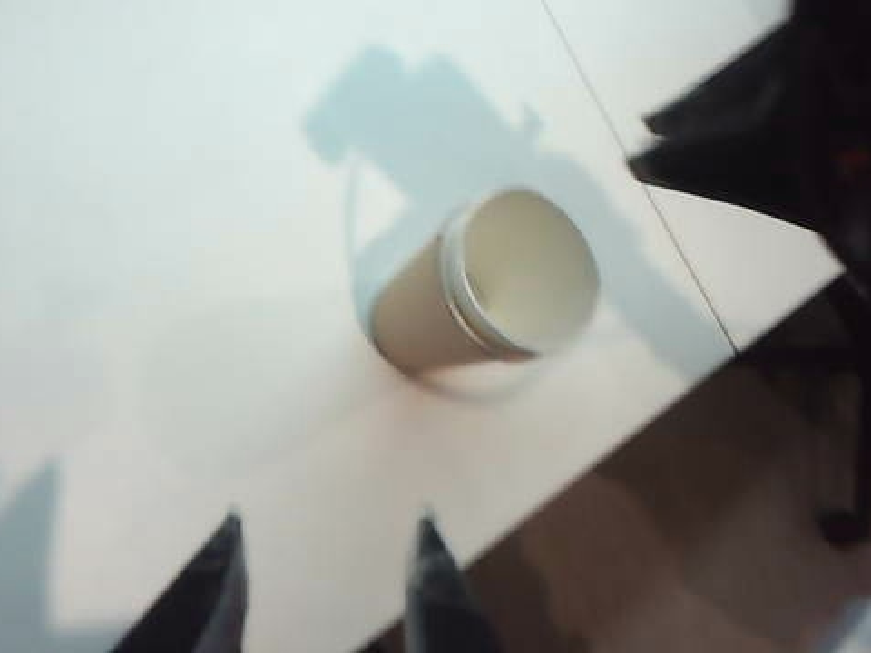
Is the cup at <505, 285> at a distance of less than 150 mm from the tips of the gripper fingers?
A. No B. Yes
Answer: A
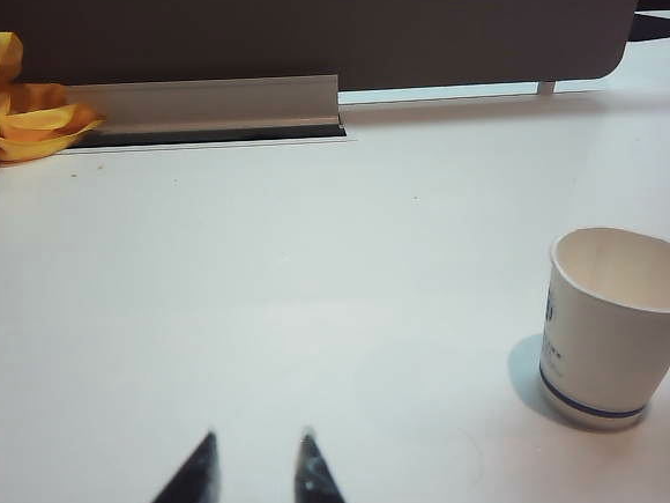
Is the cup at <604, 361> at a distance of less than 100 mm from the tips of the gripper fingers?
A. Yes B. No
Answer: B
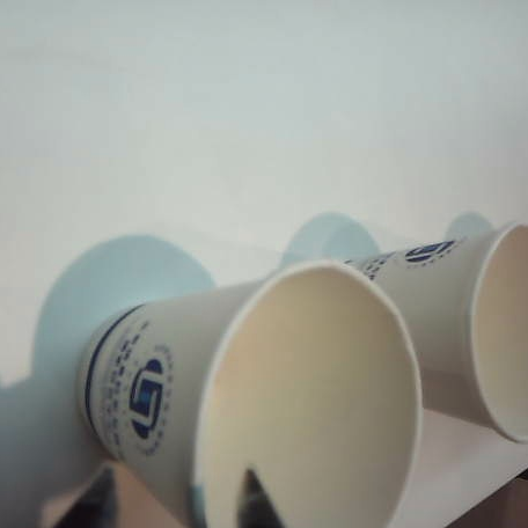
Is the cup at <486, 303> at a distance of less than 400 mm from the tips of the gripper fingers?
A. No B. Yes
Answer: B
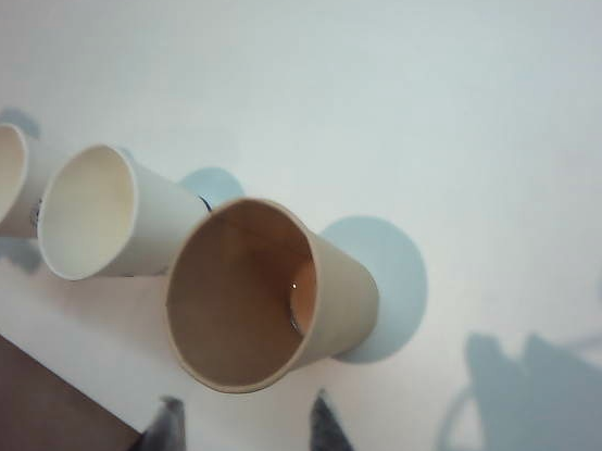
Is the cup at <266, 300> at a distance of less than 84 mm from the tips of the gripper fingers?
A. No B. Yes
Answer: A
